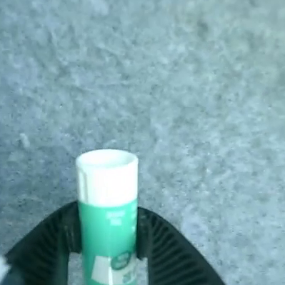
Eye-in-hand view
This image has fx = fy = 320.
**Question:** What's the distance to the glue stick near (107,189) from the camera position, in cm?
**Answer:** About 10.6 cm.

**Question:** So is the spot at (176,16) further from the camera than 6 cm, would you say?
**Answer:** Yes.

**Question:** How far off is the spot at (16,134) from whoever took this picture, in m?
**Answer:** About 0.153 m.

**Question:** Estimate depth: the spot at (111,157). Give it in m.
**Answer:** About 0.115 m.

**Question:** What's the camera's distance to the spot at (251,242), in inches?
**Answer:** About 7.1 in.

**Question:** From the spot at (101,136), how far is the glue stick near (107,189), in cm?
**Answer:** About 5.3 cm.

